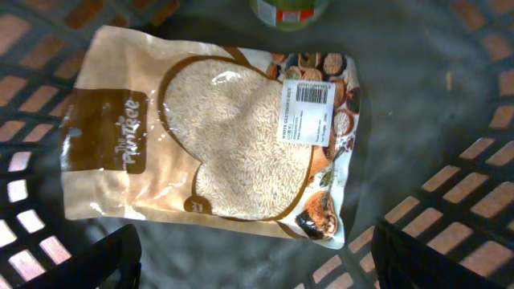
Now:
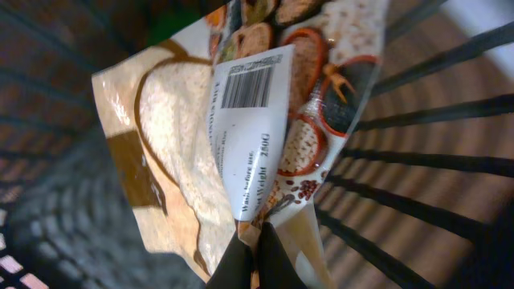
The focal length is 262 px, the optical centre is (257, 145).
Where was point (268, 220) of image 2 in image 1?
moved
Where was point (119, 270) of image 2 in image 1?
[156, 251]
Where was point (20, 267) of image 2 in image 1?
[43, 226]
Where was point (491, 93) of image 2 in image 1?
out of view
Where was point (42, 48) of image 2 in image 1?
out of view
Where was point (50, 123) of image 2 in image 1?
[85, 34]
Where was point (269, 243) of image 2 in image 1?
on the gripper
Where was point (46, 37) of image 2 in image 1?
out of view
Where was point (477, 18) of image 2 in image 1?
out of view
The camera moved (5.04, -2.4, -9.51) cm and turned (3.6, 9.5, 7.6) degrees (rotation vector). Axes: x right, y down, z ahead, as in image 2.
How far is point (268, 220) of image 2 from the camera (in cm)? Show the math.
In image 1: it moved, so can't triangulate
Estimated depth ≈ 8.6 cm
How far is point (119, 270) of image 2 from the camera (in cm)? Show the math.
In image 1: (156, 251)
Lens distortion: small
With the camera's turn undone = (156, 251) rotated by (-3.6, -9.5, -7.6) degrees = (117, 297)
Disparity in y = 297 - 270 = 27 px
Pixels from centre = 297 - 145 = 152 px
Depth = (focal length * move down - pixels from centre * move ahead) / disparity = (262 * (-2.4) - 152 * (-9.51)) / 27 = (-628.8 - (-1445.52)) / 27 = 816.72 / 27 = 30.2 cm
